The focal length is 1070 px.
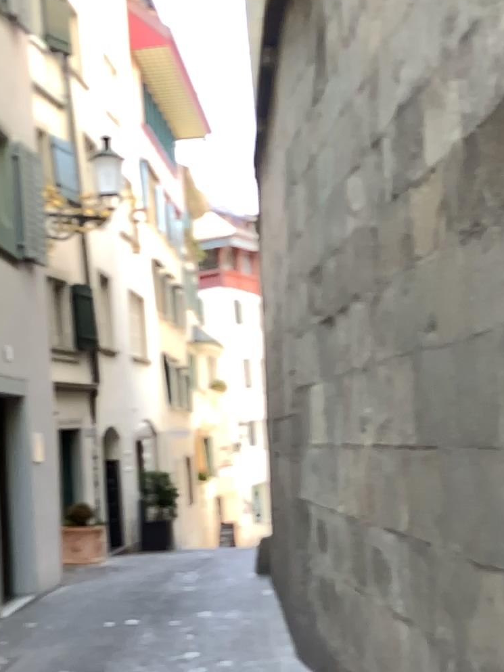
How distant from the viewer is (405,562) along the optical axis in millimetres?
4138

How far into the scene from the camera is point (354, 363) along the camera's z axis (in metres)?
4.90

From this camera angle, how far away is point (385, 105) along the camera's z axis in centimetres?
430

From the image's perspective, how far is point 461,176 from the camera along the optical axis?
3.42m

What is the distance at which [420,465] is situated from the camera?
3907mm

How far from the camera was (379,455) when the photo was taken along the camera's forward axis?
14.7 feet

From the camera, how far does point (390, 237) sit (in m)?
4.26
